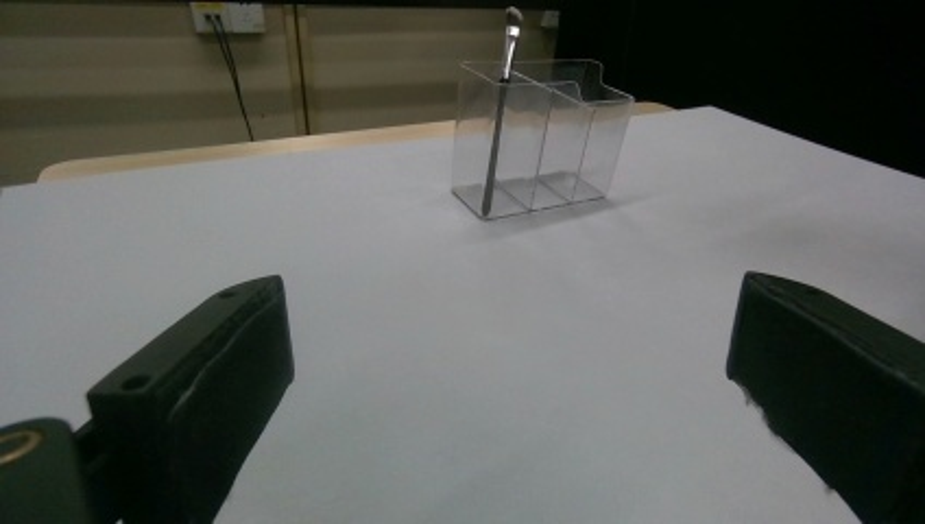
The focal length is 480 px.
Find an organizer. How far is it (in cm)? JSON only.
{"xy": [563, 114], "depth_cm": 33.3}
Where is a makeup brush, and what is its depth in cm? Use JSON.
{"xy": [489, 188], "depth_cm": 34.3}
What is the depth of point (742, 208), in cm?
41.5
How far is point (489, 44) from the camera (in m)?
1.72
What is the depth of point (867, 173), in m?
0.51
